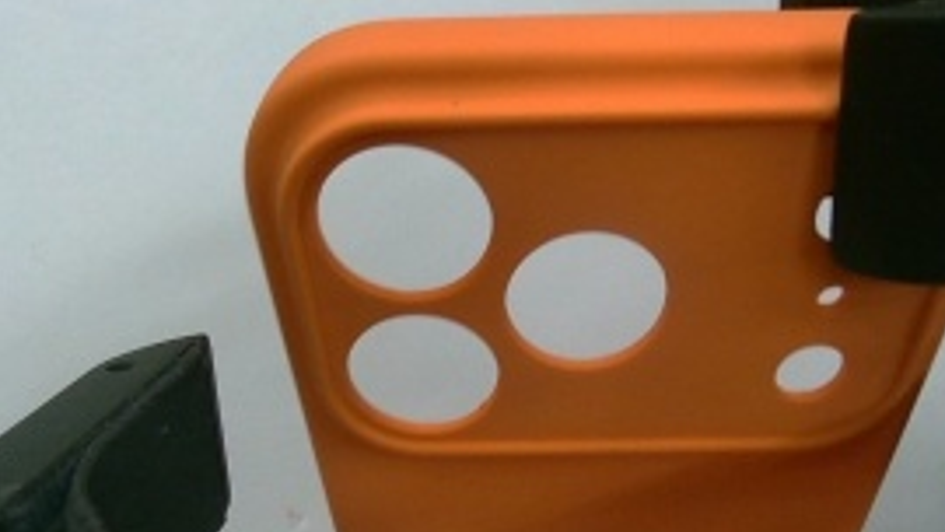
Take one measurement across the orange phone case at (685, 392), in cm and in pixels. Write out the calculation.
Physical span ≈ 7.0 cm
Endpoints: (303, 400), (919, 388)
Span in the image = sqrt((919 - 303)^2 + (400 - 388)^2) = 616 px
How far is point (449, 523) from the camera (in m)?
0.100
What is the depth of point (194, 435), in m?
0.087
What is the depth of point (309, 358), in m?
0.082
